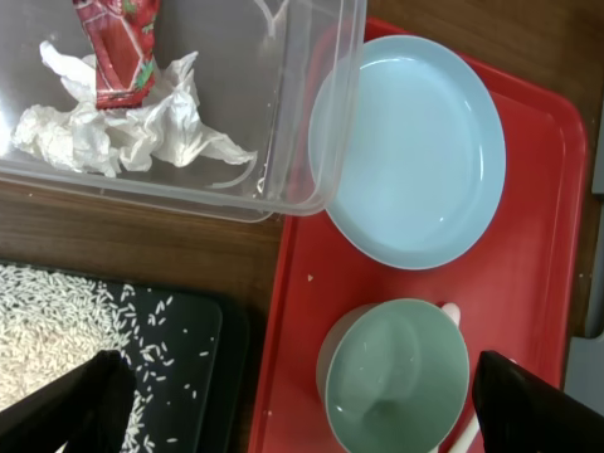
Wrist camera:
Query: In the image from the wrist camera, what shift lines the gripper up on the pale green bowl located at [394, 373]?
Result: Right 0.074 m; down 0.181 m
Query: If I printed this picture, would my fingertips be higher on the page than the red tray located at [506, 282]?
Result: No
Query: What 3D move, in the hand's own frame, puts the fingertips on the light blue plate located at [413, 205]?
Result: Right 0.091 m; down 0.062 m; forward 0.246 m
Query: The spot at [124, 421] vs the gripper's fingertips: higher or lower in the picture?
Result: Lower
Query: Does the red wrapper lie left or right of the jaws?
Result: Left
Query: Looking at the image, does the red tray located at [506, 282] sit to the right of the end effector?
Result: Yes
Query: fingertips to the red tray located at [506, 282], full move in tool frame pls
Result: Right 0.190 m; down 0.142 m; forward 0.251 m
